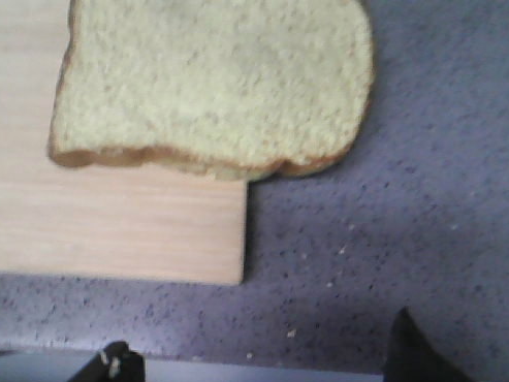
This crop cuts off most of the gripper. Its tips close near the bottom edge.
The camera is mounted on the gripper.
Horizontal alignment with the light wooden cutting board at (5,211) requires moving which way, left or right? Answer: left
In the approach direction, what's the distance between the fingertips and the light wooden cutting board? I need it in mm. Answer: 124
